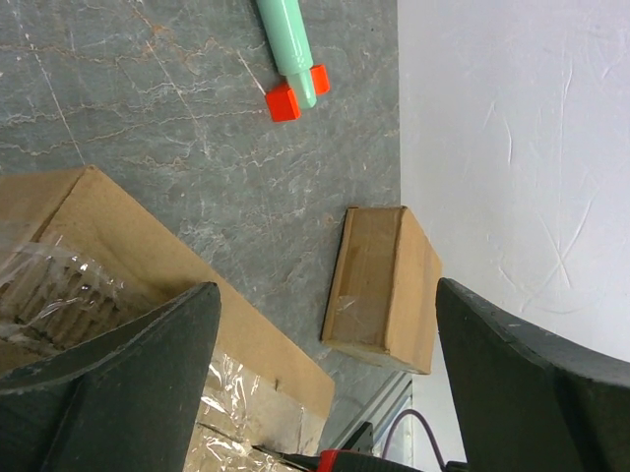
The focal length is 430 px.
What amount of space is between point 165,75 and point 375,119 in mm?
368

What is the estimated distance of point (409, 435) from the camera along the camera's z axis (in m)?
0.766

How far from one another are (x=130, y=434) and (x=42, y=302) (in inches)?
1.67

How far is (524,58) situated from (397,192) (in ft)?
0.881

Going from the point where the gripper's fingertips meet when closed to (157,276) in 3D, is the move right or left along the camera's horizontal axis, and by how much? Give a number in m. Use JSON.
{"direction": "left", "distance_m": 0.053}

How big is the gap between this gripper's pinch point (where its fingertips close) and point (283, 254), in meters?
0.255

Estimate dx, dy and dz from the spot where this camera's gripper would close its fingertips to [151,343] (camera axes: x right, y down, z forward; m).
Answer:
(-0.040, 0.005, -0.053)

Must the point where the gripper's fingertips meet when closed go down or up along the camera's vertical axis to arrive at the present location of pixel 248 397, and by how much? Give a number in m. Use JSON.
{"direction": "down", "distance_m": 0.046}

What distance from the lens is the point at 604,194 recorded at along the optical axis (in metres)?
0.583

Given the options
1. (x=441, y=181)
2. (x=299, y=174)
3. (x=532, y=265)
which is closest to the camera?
(x=299, y=174)

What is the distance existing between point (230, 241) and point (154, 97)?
0.388 feet

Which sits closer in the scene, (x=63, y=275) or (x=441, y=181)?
(x=63, y=275)

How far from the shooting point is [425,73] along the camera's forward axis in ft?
2.239

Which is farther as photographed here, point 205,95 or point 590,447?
point 205,95

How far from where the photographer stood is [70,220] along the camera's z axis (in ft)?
0.368

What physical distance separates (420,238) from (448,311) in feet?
1.320

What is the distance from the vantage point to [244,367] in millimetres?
170

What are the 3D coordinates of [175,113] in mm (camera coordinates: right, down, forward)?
(-93, -82, 287)

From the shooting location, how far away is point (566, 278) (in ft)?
2.031

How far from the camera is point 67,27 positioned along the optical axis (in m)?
0.224

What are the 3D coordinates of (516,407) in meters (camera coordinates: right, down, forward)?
(0.041, 0.035, 0.084)

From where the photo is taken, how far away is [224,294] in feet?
0.538

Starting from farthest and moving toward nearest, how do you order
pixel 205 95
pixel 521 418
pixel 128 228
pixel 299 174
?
pixel 299 174 → pixel 205 95 → pixel 128 228 → pixel 521 418

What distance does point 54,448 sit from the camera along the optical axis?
0.209 ft

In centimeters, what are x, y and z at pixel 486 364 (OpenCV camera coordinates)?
(4.1, 3.0, 9.9)

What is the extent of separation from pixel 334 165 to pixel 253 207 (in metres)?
0.157
